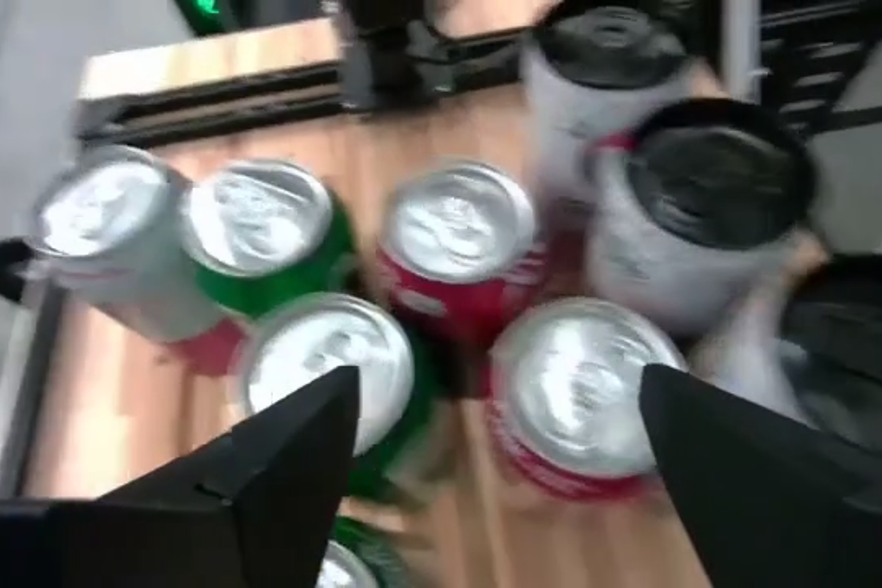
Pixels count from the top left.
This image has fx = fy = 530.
Measured from the camera, the closer of the black-topped can at pixel (706,177) and the red can at pixel (463,255) is the black-topped can.
The span of the red can at pixel (463,255) from edge to edge is 6.0 centimetres.
Judging by eye, the green Sprite can at pixel (329,332) is 17.1 centimetres from the camera.
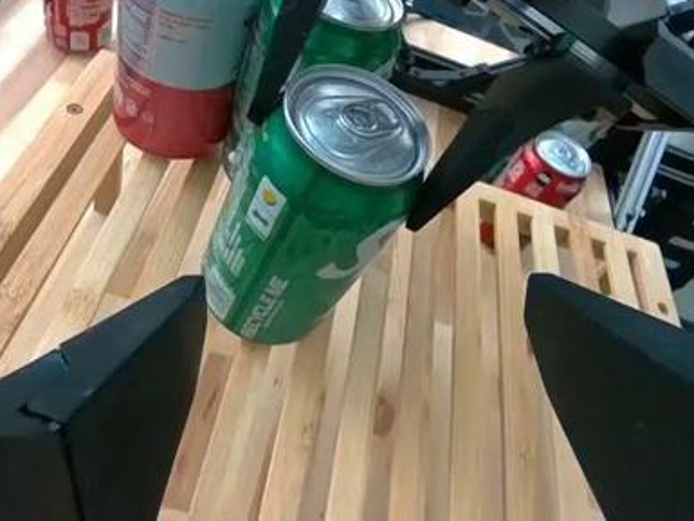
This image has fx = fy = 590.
Measured from the camera, the closer of the green can at pixel (325,186) and the canned beverage at pixel (357,36) is the green can.
The span of the green can at pixel (325,186) from edge to edge is 5.8 centimetres.
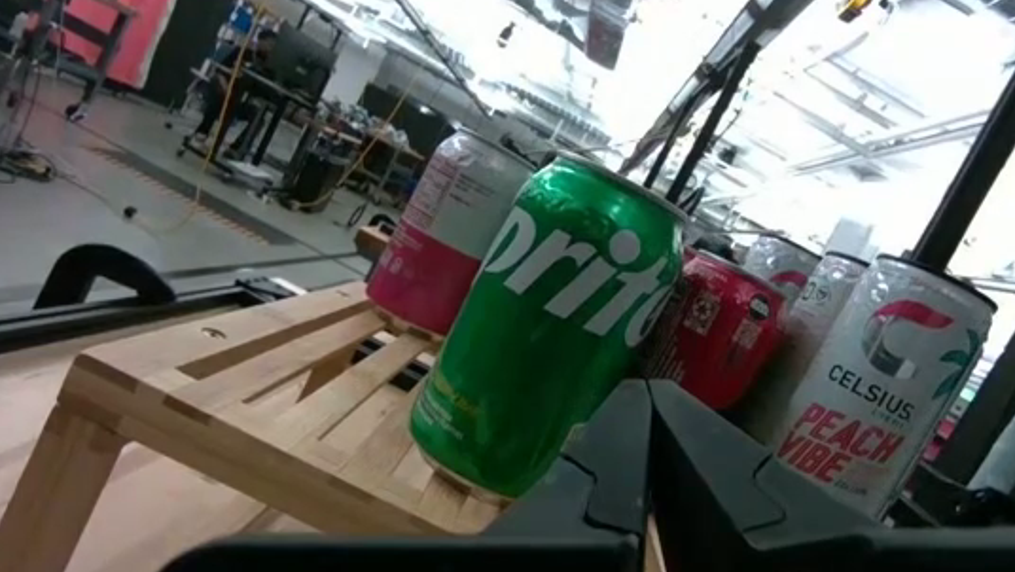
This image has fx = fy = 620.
Measured from the camera, the closer of the pink can at pixel (474,175) and the green can at pixel (580,268) is the green can.
